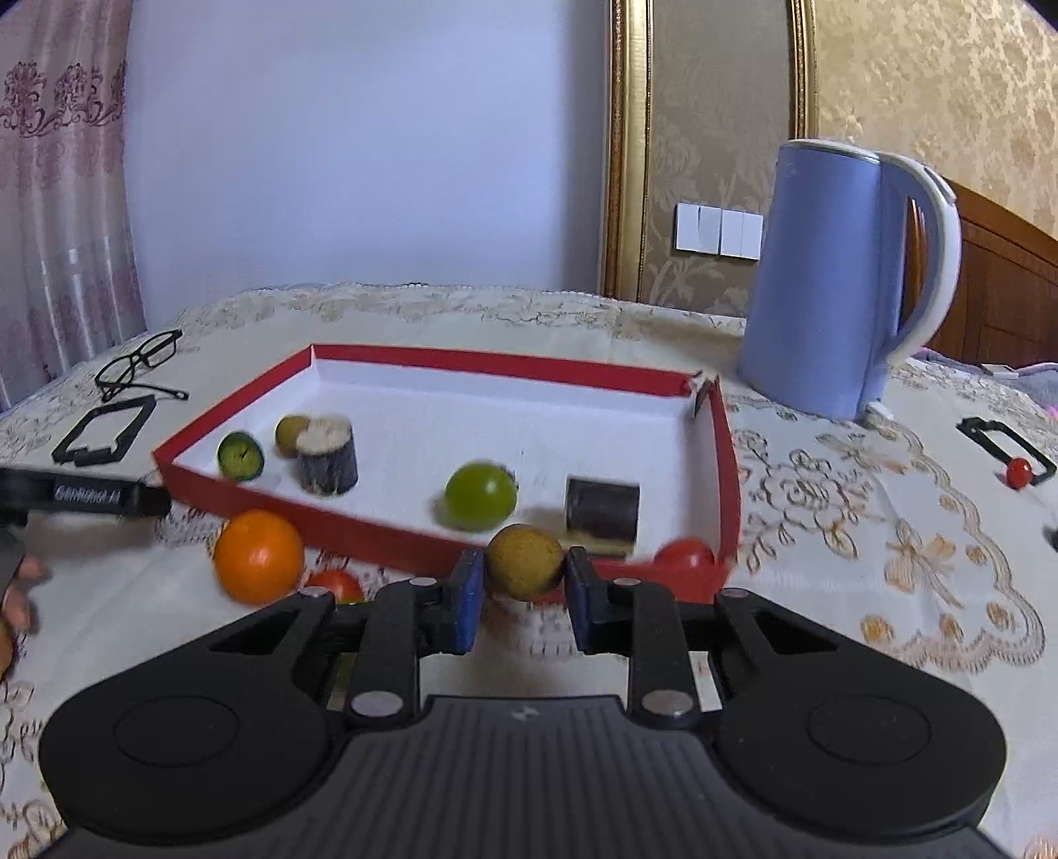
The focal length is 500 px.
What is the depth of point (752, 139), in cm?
71.3
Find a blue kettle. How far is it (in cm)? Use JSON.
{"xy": [824, 332], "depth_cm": 33.5}
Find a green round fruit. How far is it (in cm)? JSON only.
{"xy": [483, 490], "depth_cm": 22.8}
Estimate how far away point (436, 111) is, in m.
0.81
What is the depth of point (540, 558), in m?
0.12
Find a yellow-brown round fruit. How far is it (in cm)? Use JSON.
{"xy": [523, 556], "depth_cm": 12.4}
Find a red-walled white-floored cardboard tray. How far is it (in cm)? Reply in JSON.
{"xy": [424, 413], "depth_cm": 34.3}
